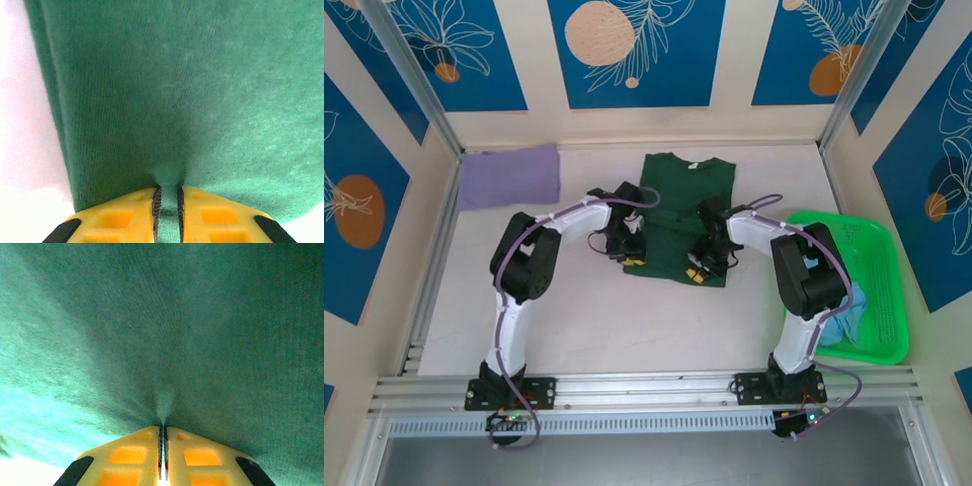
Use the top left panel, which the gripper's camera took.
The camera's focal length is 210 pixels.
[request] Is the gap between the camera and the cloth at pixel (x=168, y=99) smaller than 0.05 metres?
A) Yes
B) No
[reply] B
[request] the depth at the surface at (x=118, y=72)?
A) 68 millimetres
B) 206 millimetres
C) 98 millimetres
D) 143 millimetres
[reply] A
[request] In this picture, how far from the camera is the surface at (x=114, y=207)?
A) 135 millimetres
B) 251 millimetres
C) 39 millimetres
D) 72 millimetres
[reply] D
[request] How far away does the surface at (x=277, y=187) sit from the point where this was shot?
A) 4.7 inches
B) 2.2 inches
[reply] A
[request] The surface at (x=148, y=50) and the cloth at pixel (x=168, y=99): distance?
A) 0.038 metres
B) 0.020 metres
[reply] B
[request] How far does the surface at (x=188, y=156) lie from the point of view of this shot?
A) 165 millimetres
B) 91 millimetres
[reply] B
